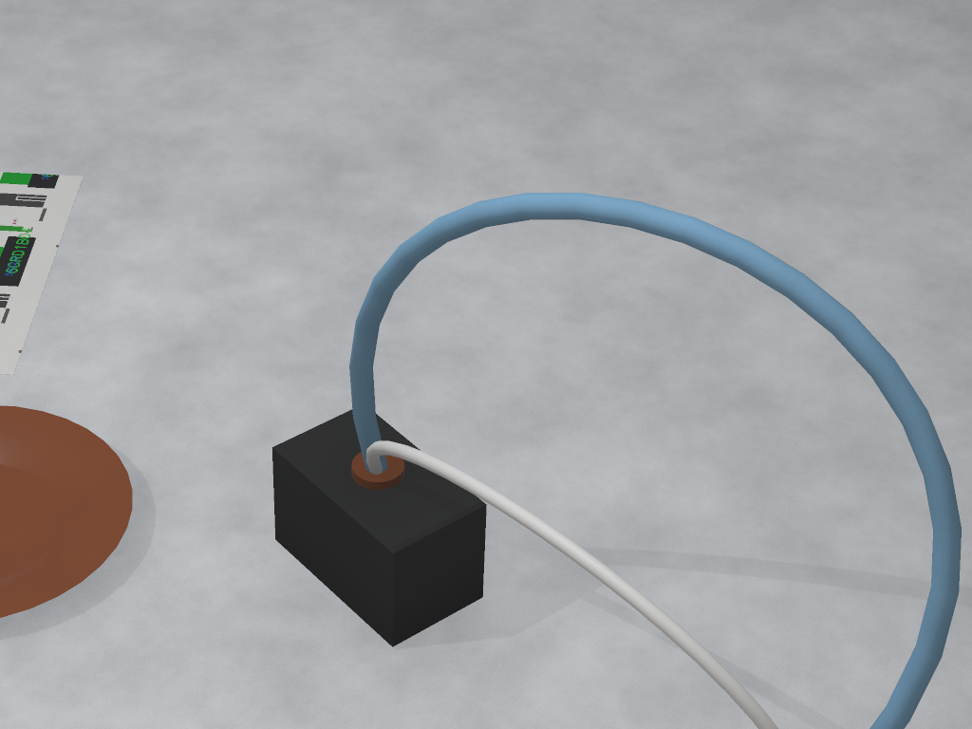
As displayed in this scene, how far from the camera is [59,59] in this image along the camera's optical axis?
1.569 meters

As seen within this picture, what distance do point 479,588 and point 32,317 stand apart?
0.355 m

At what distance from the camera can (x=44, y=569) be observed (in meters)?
1.144

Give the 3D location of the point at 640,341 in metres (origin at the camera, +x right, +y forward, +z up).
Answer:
(0.092, 1.329, 0.014)

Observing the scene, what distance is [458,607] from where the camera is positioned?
1139mm

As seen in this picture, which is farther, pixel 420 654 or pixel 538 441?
pixel 538 441

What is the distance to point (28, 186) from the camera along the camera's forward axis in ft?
4.724

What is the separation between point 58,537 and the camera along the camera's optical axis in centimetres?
117.1

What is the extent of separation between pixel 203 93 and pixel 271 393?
1.105 ft

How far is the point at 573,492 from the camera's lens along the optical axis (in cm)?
121.9

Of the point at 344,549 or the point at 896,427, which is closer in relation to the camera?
the point at 344,549

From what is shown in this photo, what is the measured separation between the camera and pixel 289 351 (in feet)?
4.301

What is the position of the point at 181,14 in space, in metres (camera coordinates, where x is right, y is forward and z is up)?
(-0.221, 1.624, 0.254)

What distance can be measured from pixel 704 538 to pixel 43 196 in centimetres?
50.7

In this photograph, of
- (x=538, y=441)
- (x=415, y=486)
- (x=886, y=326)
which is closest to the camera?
(x=415, y=486)

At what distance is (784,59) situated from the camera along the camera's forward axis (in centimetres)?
160.0

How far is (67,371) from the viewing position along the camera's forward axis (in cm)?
128.9

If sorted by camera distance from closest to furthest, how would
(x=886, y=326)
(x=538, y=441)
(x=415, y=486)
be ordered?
(x=415, y=486), (x=538, y=441), (x=886, y=326)

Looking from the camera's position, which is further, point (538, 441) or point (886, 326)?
point (886, 326)

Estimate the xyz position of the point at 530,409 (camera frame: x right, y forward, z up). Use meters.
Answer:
(0.025, 1.275, -0.026)

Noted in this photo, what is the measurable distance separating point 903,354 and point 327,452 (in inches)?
15.11

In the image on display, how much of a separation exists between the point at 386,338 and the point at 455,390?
0.063 m

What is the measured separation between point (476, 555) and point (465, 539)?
1.7 cm
